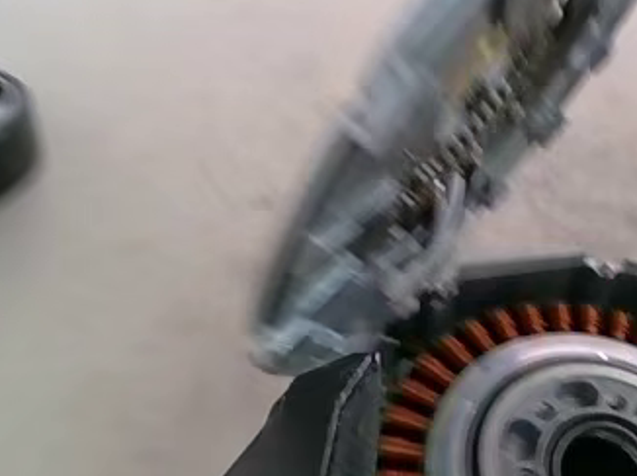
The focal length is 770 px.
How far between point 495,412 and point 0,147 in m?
0.13

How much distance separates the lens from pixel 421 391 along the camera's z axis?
0.437ft

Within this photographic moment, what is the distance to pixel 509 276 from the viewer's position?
14.4 centimetres

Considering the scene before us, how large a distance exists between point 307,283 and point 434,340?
63mm

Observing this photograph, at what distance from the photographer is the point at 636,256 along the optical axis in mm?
185

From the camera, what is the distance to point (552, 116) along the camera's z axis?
0.13 meters

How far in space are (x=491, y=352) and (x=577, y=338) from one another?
1.7cm

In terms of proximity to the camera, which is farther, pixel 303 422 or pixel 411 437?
pixel 411 437

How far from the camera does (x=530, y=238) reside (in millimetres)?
188

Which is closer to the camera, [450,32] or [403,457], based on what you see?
[450,32]

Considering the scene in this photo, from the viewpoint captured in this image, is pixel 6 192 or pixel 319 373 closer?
pixel 319 373

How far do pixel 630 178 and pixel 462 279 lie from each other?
89 mm

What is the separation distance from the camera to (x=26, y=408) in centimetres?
15.0

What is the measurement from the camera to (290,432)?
3.04 inches

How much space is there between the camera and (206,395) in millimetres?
152

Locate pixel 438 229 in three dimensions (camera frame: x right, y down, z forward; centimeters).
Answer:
(1.8, -0.1, 11.7)

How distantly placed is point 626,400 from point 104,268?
112mm

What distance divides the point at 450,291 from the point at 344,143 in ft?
0.24

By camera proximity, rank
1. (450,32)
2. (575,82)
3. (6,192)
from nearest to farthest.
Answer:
(450,32) < (575,82) < (6,192)

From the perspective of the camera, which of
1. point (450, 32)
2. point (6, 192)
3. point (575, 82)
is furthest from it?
point (6, 192)

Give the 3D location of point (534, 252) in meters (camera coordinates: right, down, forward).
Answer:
(0.052, 0.003, 0.184)

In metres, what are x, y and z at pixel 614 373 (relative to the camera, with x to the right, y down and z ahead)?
(0.053, 0.024, 0.133)

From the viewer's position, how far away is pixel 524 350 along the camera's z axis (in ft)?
0.45
